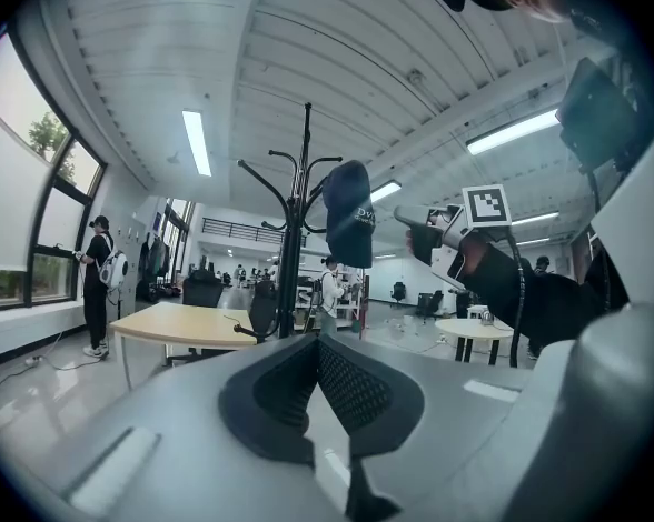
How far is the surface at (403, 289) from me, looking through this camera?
563.3 cm

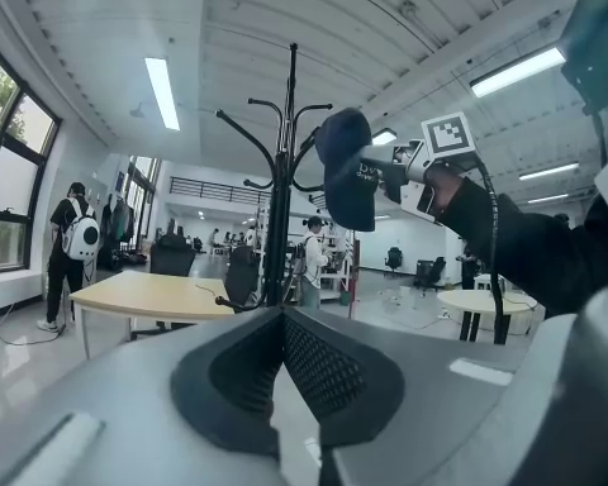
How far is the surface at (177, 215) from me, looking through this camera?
503.8 cm

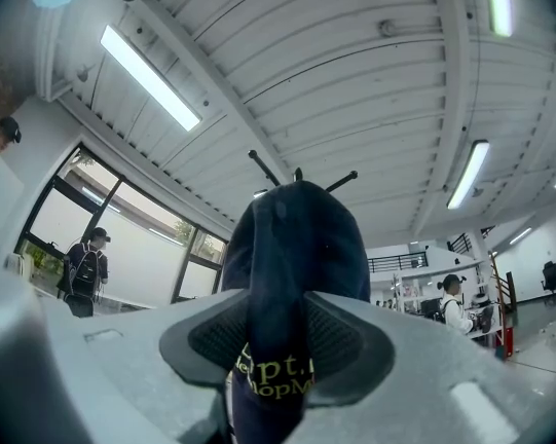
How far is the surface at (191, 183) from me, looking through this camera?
239.5 cm

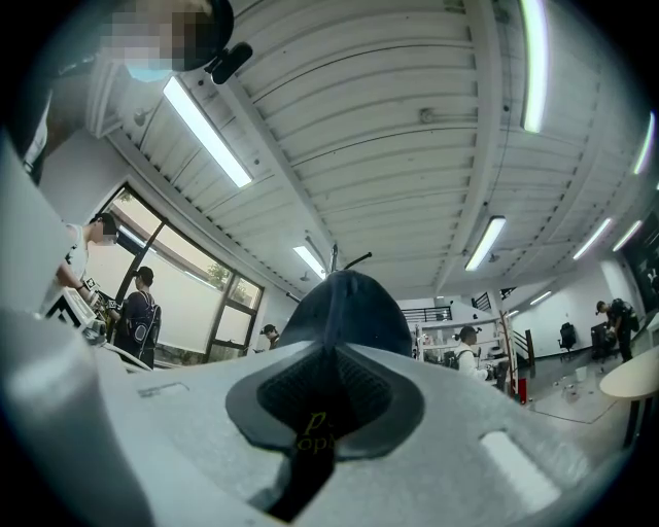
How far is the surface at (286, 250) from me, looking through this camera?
280.9 cm

